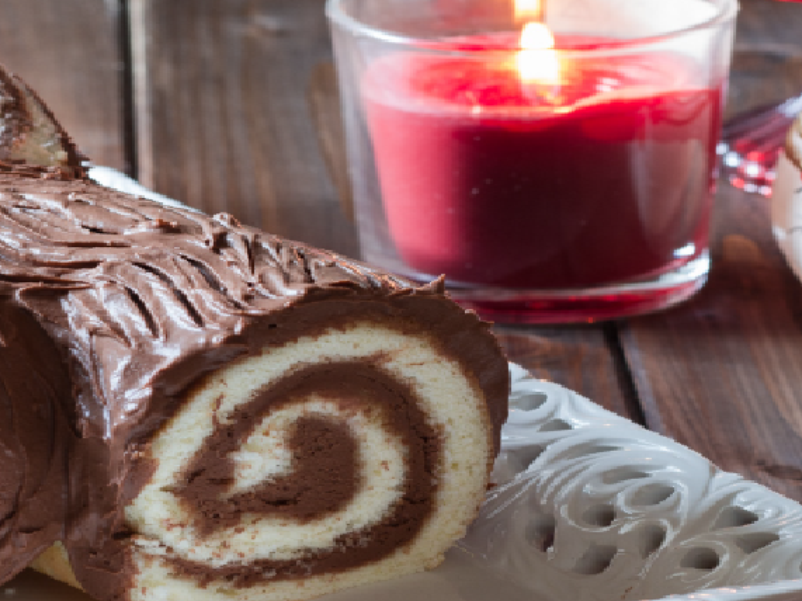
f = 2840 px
Can I get the width of the melted red wax near (542, 162)?
[a] 11.6 inches
[b] 4.6 inches
[c] 7.3 inches
[d] 2.9 inches
d
Based on this photo, what's the distance between the melted red wax near (542, 162) and the glass candle holder near (535, 128)? Measure in inches.
0.3 inches.
